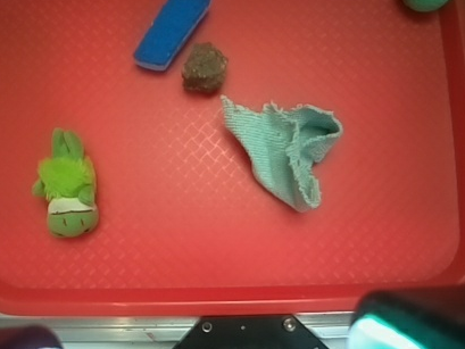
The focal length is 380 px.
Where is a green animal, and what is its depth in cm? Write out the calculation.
Location: (67, 179)
Opposite edges: (58, 128), (68, 237)
Size in pixels = √((68 - 58)² + (237 - 128)²) = 109 px
Actual size ≈ 7.6 cm
Distance from the camera = focal length × actual size / size in pixels = 380 × 7.6 / 109 = 26.5 cm
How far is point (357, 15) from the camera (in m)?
0.295
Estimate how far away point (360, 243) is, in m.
0.282
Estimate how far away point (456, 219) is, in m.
0.286
